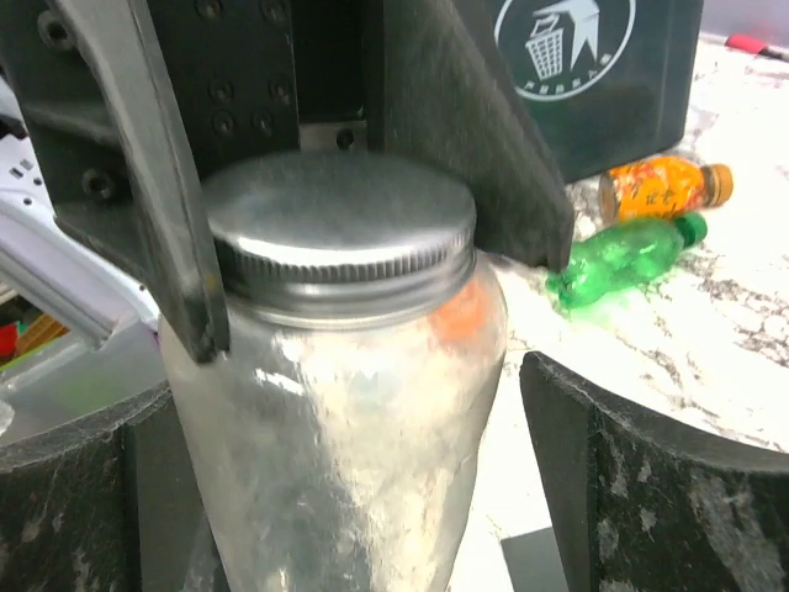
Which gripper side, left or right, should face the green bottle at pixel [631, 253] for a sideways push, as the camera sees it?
right

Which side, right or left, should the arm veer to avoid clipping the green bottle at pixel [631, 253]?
left

